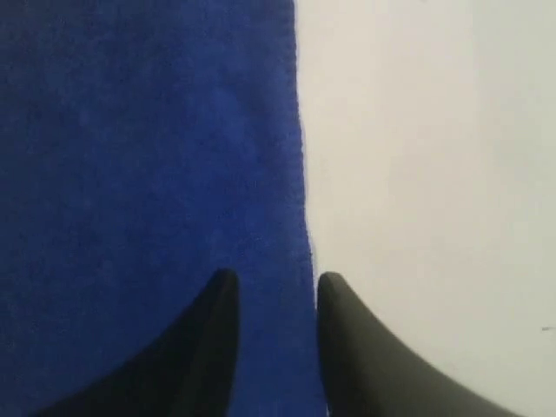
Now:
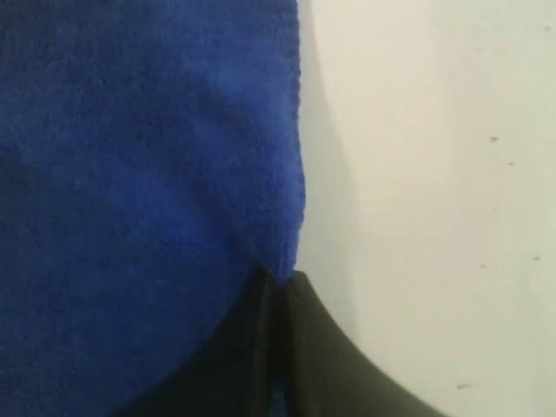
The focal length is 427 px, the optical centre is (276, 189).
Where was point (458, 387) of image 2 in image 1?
[539, 331]
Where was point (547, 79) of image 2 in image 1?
out of view
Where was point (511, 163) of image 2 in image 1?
out of view
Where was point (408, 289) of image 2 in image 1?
[503, 246]
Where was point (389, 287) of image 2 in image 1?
[487, 243]
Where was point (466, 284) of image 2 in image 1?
[552, 244]
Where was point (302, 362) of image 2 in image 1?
on the gripper
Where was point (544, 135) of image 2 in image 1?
out of view
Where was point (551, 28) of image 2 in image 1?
out of view
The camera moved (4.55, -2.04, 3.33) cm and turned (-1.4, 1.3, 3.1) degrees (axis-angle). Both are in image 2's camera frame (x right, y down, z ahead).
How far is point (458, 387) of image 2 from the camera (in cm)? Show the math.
Match in image 1: (539, 331)
Lens distortion: small
Without the rotation = (539, 331) rotated by (1.4, -1.3, -3.1) degrees = (531, 304)
Shift in y = 304 - 387 = -83 px
Pixels from centre = 304 - 189 = 115 px
Depth = (focal length * move down - pixels from centre * move ahead) / shift = (427 * (-2.04) - 115 * 3.33) / (-83) = (-871.08 - 382.95) / (-83) = -1254.03 / (-83) = 15.1 cm
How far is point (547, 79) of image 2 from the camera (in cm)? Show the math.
Match in image 1: out of view, so can't triangulate
Depth by eye ~ 14.3 cm
